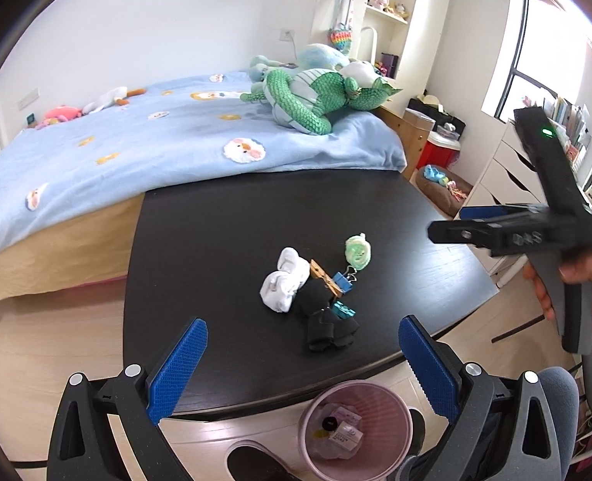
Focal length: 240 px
Of the spot at pixel column 291, row 303 and the spot at pixel column 324, row 99, the more remote from the camera is the spot at pixel column 324, row 99.
The range from the camera to the spot at pixel column 257, row 353 is 222 millimetres.
Looking at the spot at pixel column 274, row 70 and the spot at pixel column 415, row 325, what sits nearer the lens is the spot at pixel column 415, row 325.
